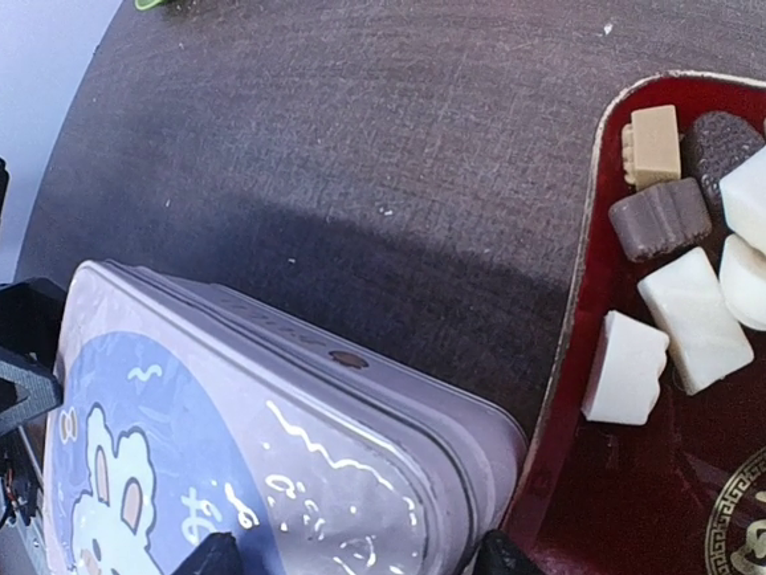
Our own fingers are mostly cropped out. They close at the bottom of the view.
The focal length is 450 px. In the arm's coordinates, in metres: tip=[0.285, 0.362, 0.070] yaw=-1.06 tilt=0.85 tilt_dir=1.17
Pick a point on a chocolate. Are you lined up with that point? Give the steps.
Chocolate: pixel (661, 219)
Where the gripper would land, going straight down: (355, 556)
Offset right in the picture ≈ 0.073 m
Offset up in the picture ≈ 0.075 m
Picture right, in the arm's axes = (cos(yaw), sin(yaw)) = (cos(-1.06), sin(-1.06)) = (0.489, -0.872)
Picture up, in the arm's axes = (-sin(yaw), cos(yaw)) = (0.872, 0.489)
Move = offset right × picture right + offset up × picture up = 0.073 × (0.489, -0.872) + 0.075 × (0.872, 0.489) = (0.101, -0.027) m
Target = tip + move = (0.285, 0.362) + (0.101, -0.027) = (0.386, 0.335) m
Distance to move = √(0.101² + (-0.027)²) = 0.105 m
Lined up (within 0.02 m)? 0.105 ≥ 0.02, so no
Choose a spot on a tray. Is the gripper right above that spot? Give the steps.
Tray: pixel (655, 504)
Where the gripper would land, going straight down: (355, 556)
Offset right in the picture ≈ 0.065 m
Offset up in the picture ≈ 0.000 m
Picture right, in the arm's axes = (cos(yaw), sin(yaw)) = (cos(-1.06), sin(-1.06)) = (0.489, -0.872)
Picture up, in the arm's axes = (-sin(yaw), cos(yaw)) = (0.872, 0.489)
Move = offset right × picture right + offset up × picture up = 0.065 × (0.489, -0.872) + 0.000 × (0.872, 0.489) = (0.032, -0.057) m
Target = tip + move = (0.285, 0.362) + (0.032, -0.057) = (0.317, 0.305) m
Distance to move = √(0.032² + (-0.057)²) = 0.065 m
Lined up (within 0.02 m)? 0.065 ≥ 0.02, so no
